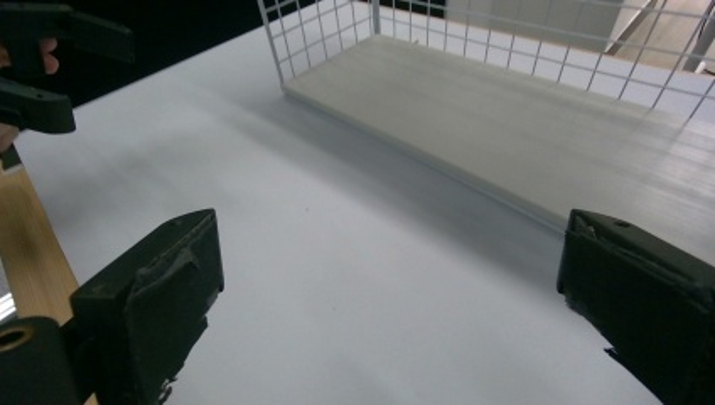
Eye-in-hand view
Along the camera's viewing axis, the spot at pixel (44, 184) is 34.9 cm out.
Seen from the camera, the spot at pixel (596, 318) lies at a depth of 8.1 cm.
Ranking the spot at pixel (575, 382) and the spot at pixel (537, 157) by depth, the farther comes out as the spot at pixel (537, 157).
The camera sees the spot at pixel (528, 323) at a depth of 20.3 cm.
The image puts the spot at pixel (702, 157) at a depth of 25.1 cm.
